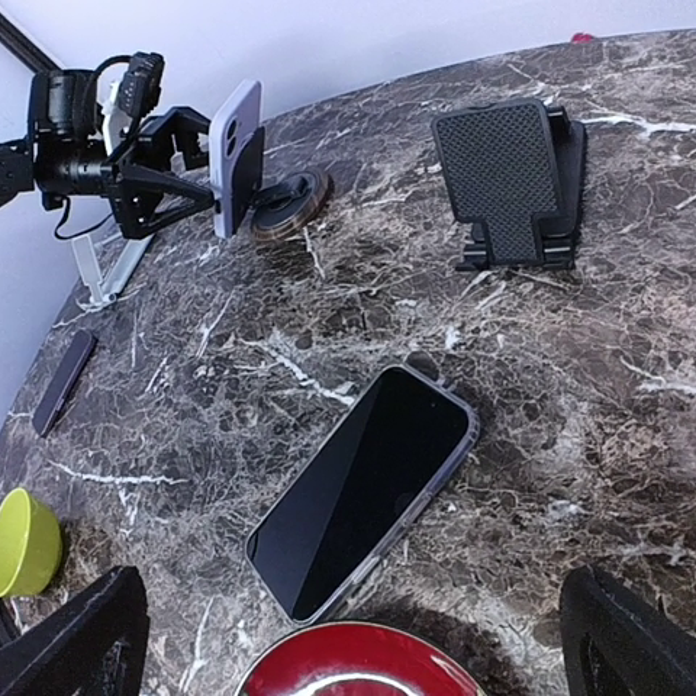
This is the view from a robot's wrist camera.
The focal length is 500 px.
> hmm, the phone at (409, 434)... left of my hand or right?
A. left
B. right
B. right
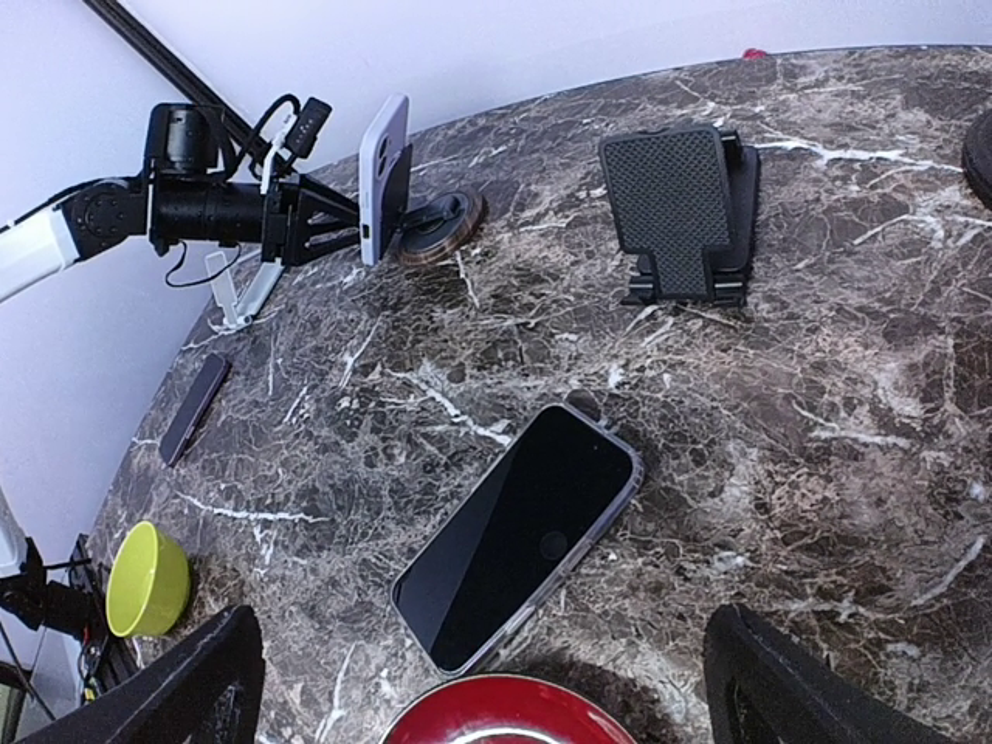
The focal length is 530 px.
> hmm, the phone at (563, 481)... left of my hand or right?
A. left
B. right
B. right
